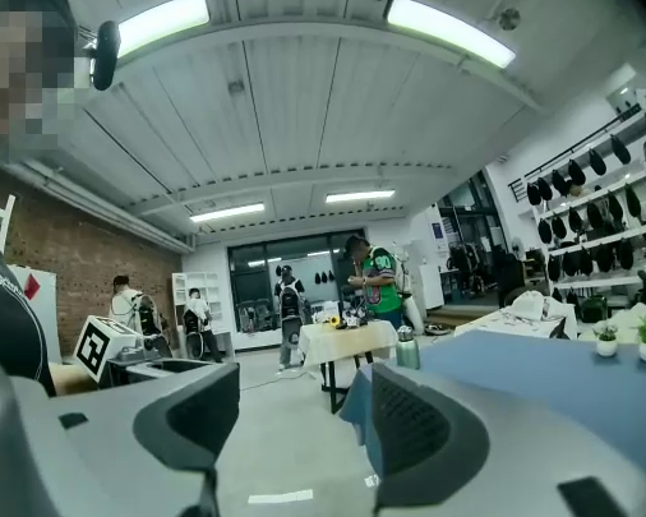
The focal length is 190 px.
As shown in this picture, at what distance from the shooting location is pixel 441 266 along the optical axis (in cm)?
482.6

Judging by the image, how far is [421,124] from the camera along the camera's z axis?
81.94 inches

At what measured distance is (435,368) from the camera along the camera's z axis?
0.52 m

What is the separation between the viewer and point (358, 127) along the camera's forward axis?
2.06 meters

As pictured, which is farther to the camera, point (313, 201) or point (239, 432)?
point (313, 201)

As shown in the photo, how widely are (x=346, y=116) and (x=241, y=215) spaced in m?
2.71

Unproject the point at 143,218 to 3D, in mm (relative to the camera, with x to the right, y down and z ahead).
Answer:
(-3235, -793, 2639)

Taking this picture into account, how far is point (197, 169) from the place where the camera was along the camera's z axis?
208.6 centimetres

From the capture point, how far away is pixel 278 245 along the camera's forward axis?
15.239 ft

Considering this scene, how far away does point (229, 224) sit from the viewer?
3.94 metres

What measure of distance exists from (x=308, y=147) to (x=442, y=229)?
4.52m

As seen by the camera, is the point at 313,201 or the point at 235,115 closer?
the point at 235,115

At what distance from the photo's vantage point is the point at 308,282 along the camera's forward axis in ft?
15.07

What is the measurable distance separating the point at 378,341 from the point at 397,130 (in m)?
2.45

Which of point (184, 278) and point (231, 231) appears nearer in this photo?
point (184, 278)

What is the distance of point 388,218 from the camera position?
4.86 metres

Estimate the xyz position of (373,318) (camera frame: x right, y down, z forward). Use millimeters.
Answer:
(477, 553, 1732)

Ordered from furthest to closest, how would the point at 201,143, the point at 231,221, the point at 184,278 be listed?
1. the point at 231,221
2. the point at 184,278
3. the point at 201,143

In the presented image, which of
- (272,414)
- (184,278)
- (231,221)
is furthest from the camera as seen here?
(231,221)

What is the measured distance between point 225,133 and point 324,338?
2.24 meters

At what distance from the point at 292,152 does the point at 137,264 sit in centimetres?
310.1

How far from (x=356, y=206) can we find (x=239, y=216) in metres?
2.59

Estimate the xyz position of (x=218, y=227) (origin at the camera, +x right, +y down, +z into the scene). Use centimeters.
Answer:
(-236.1, -73.4, 401.5)
